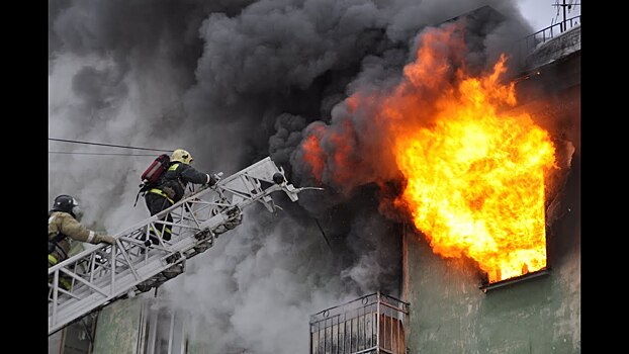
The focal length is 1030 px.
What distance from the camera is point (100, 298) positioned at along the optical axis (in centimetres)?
1428

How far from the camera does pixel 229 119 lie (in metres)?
19.8

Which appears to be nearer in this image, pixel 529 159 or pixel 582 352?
pixel 582 352

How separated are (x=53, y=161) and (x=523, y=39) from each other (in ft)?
36.9

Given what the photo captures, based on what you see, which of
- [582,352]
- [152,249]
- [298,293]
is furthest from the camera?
[298,293]

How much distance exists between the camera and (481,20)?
17281mm

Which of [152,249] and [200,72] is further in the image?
[200,72]

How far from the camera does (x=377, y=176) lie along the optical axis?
17797 millimetres

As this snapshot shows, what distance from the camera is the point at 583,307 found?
32.1 ft

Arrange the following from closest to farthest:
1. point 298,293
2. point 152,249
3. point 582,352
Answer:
point 582,352 < point 152,249 < point 298,293

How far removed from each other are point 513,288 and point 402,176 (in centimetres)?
293

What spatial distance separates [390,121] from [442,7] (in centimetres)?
235

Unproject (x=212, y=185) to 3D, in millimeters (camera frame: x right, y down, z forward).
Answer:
(-1536, 130, 15594)

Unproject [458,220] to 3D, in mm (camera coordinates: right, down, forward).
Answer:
(2338, 714, 16734)

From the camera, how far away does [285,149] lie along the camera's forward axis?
1834 centimetres

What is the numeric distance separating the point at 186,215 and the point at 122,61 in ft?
24.3

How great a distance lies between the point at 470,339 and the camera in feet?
52.8

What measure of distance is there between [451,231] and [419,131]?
5.77 feet

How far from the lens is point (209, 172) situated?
2048 centimetres

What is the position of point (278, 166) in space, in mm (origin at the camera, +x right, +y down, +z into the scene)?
(-638, -189, 18328)

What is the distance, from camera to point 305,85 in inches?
734

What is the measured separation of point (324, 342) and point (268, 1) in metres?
6.25
